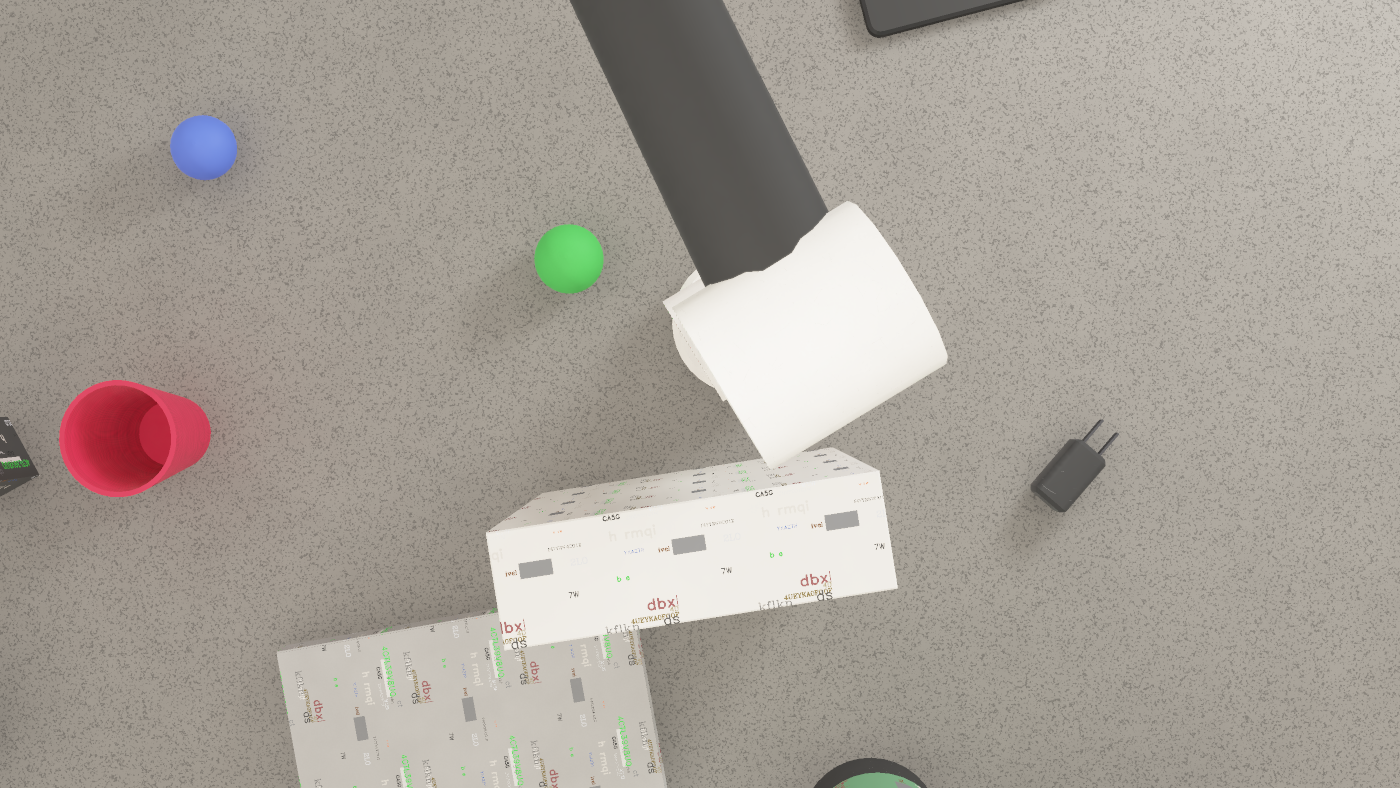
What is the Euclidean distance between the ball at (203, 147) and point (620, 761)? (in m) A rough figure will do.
It comes to 0.45 metres.

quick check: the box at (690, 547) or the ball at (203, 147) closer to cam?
The nearer one is the box.

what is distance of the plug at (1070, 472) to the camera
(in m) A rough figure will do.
The plug at (1070, 472) sits about 1.02 metres away.

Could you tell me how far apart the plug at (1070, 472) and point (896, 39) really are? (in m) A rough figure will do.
Close to 0.29 metres.

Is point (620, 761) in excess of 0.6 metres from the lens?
yes

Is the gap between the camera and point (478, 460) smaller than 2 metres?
yes

